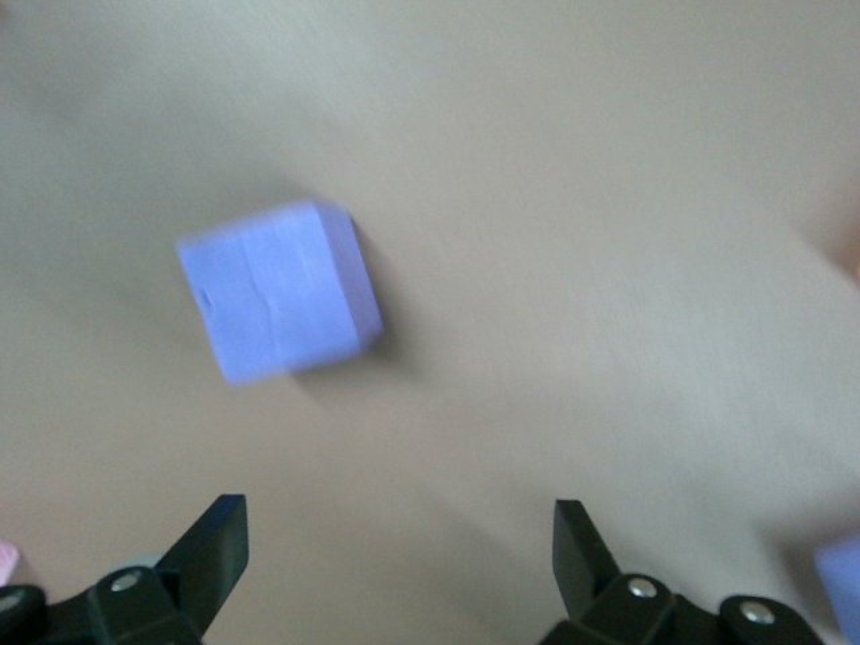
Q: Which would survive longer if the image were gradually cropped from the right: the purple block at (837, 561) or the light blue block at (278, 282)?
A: the light blue block
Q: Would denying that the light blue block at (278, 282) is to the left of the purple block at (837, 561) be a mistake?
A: yes
